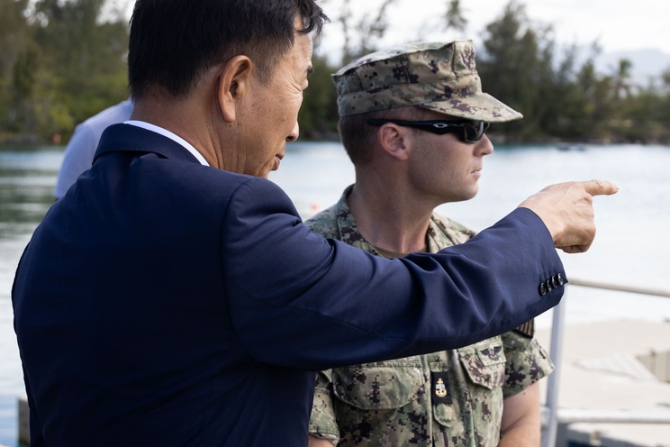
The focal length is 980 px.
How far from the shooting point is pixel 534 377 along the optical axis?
6.91 ft

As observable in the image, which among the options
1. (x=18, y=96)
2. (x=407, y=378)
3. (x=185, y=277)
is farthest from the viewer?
(x=18, y=96)

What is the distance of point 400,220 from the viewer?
2.09 metres

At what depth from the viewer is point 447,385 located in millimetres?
1920

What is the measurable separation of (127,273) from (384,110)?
42.3 inches

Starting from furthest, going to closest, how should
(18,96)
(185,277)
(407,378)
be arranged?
(18,96) → (407,378) → (185,277)

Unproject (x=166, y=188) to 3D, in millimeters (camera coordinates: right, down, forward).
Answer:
(-188, -39, 1097)

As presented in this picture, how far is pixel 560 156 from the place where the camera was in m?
77.6

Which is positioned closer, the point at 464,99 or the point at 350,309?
the point at 350,309

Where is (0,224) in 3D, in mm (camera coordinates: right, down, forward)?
(-10064, 40, 29871)

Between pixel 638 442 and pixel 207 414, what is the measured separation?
7.09 meters

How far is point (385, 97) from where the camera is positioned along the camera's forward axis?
206 cm

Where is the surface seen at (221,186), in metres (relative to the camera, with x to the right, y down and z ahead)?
(-0.13, -0.04, 1.09)

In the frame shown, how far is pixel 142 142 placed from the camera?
3.82 feet

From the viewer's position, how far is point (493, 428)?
2.01 metres

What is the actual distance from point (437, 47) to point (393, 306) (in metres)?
1.00

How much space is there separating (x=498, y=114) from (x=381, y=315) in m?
0.94

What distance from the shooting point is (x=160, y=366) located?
1.10 meters

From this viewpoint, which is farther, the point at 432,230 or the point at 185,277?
the point at 432,230

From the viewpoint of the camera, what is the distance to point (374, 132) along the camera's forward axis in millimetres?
2082

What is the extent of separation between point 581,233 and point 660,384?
29.4ft

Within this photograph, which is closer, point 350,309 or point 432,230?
point 350,309

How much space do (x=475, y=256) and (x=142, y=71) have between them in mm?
471
